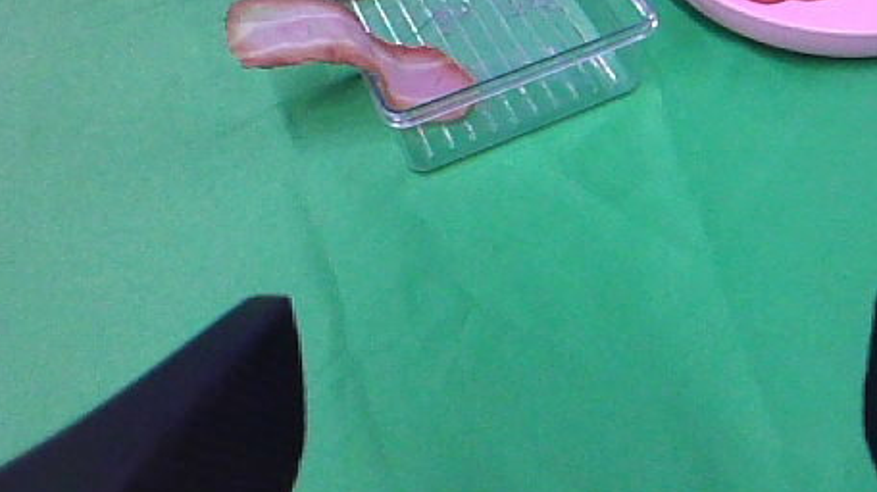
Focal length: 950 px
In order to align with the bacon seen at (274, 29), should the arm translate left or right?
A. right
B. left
B
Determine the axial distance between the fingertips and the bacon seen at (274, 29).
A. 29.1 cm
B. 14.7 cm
A
